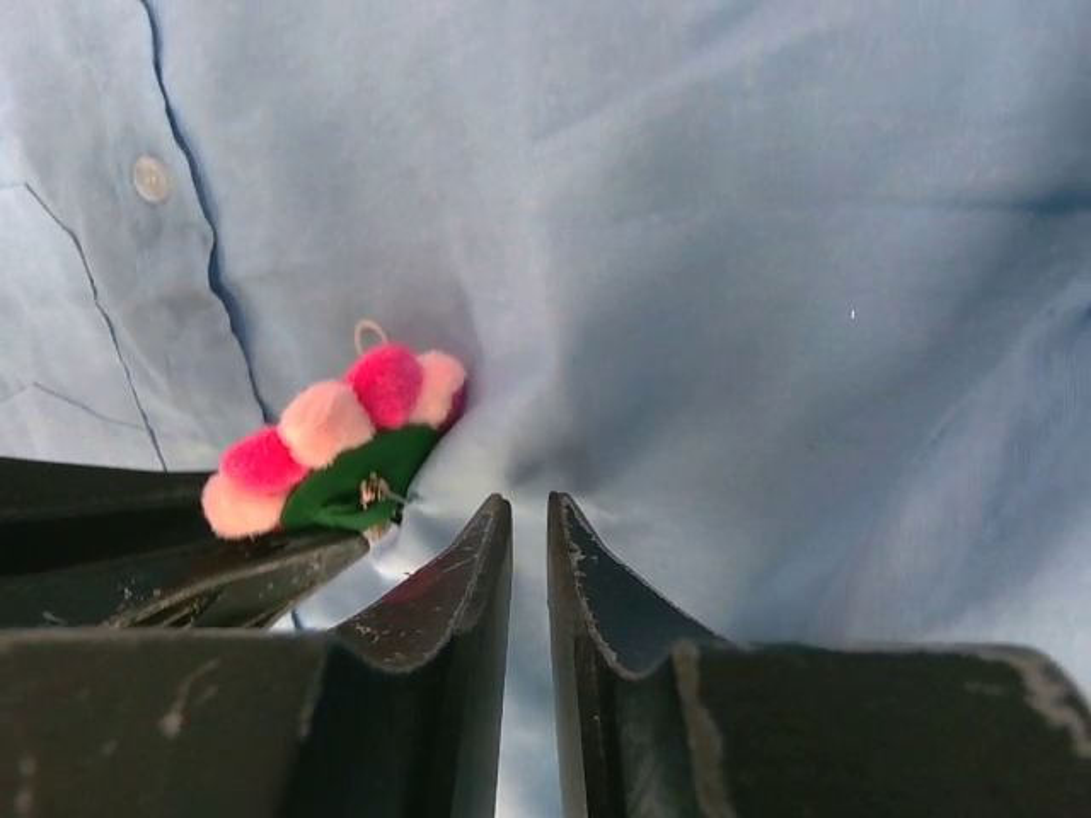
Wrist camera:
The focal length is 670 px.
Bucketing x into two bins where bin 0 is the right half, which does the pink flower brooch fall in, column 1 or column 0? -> Column 1
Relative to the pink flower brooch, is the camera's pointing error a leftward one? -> No
